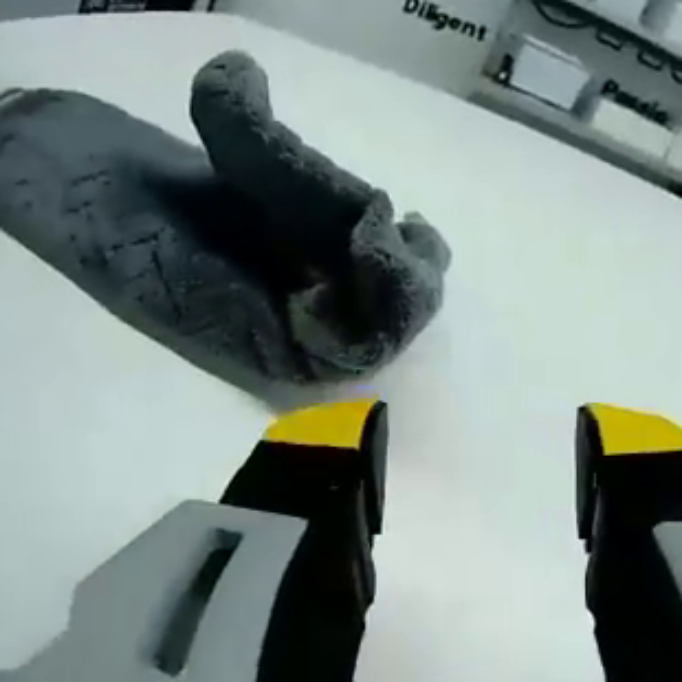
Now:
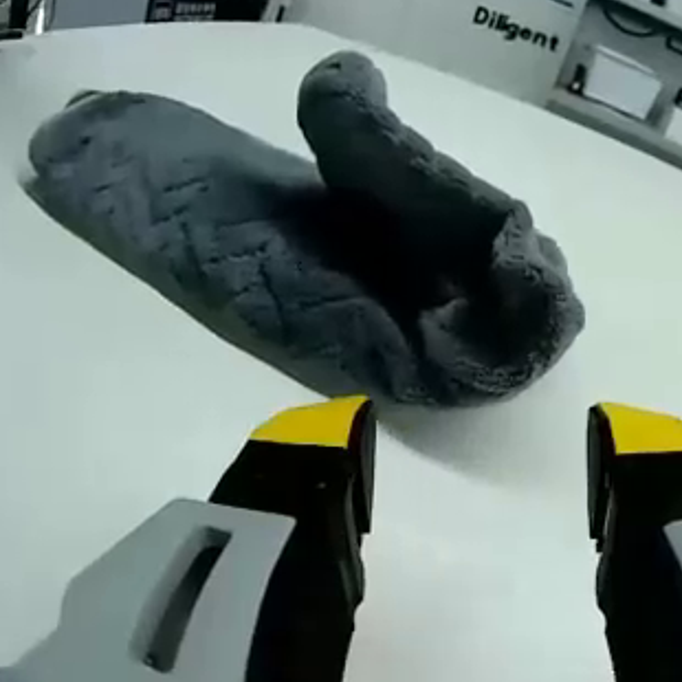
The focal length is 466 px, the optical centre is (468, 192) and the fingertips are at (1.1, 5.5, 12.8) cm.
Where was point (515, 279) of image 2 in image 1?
[368, 264]
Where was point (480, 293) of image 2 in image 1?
[340, 278]
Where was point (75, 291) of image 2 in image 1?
out of view
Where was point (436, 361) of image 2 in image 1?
[301, 341]
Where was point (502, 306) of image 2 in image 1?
[358, 290]
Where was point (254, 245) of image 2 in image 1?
[148, 234]
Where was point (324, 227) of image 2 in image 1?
[211, 217]
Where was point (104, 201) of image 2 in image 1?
[23, 195]
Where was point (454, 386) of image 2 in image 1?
[316, 363]
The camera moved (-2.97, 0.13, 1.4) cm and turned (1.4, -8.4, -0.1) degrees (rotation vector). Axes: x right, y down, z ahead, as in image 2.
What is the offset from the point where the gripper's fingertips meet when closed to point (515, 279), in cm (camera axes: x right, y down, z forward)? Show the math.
Same point in image 1: (368, 264)
Lens distortion: small
Without the rotation = (368, 264) rotated by (-1.4, 8.4, 0.1) degrees = (437, 274)
Parallax in x = 437 - 515 = -78 px
Pixels from centre = 437 - 468 = -31 px
Depth = (focal length × move right - pixels from centre × move ahead) / parallax = (466 × (-2.97) - (-31) × 1.4) / (-78) = (-1384.02 - (-43.4)) / (-78) = -1340.62 / (-78) = 17.2 cm
Right of the camera = (x - centre x) × depth / focal length = (515 - 468) × 17.2 / 466 = 1.7 cm
Down from the camera = (y - centre y) × depth / focal length = (279 - 192) × 17.2 / 466 = 3.2 cm
Offset = (right, down, depth) - fingertips = (1.7, 3.2, 17.2) - (1.1, 5.5, 12.8) = (0.6, -2.3, 4.4) cm
Between the fingers? no
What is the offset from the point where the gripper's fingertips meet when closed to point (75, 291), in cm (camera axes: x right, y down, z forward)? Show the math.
Same point in image 1: out of view, so can't triangulate
Depth by eye ≈ 15.4 cm
Right of the camera ≈ -18.1 cm
Down from the camera ≈ 4.5 cm
Offset = (right, down, depth) - fingertips = (-18.1, 4.5, 15.4) - (1.1, 5.5, 12.8) = (-19.2, -1.0, 2.6) cm
Between the fingers? no
